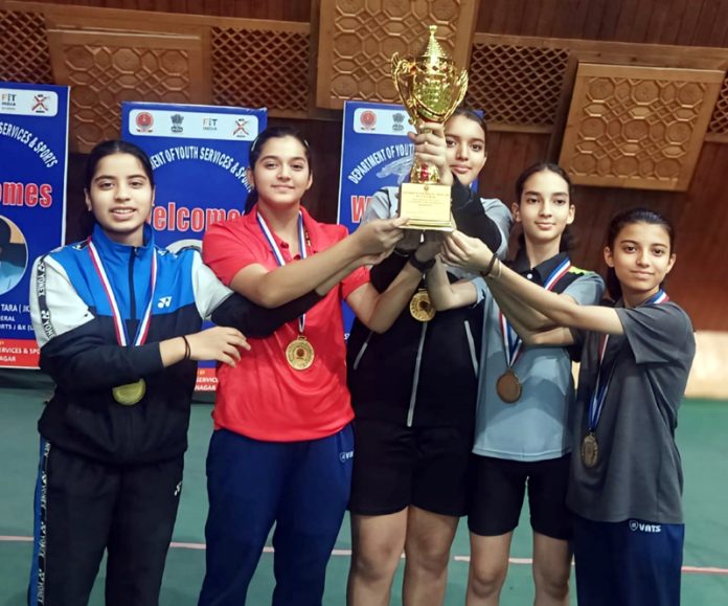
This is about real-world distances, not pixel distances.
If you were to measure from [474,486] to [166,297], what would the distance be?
3.39ft

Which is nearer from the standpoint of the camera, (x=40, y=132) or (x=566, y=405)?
(x=566, y=405)

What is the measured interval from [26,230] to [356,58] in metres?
2.41

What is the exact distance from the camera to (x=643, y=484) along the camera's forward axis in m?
2.02

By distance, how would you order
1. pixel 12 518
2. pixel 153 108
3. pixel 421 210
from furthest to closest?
pixel 153 108, pixel 12 518, pixel 421 210

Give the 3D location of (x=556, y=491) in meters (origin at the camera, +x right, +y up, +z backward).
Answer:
(0.55, -0.54, -2.20)

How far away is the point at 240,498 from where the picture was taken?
202cm

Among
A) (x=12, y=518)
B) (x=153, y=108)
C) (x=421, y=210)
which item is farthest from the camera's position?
(x=153, y=108)

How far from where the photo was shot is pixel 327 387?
2.08 m

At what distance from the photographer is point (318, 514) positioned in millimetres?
2090

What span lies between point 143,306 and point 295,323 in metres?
0.39

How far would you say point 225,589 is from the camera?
82.0 inches

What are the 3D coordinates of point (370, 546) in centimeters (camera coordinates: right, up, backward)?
(2, -70, -221)

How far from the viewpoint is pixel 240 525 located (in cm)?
204

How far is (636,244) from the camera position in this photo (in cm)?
211

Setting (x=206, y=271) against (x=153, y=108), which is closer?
(x=206, y=271)

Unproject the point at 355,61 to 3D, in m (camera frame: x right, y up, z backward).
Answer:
(-0.06, 1.55, -4.94)

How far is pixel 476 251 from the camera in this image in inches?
76.9

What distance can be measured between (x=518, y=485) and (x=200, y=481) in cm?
209

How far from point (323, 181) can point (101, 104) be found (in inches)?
61.5

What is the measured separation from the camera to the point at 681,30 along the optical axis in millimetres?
4895

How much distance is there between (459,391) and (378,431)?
26cm
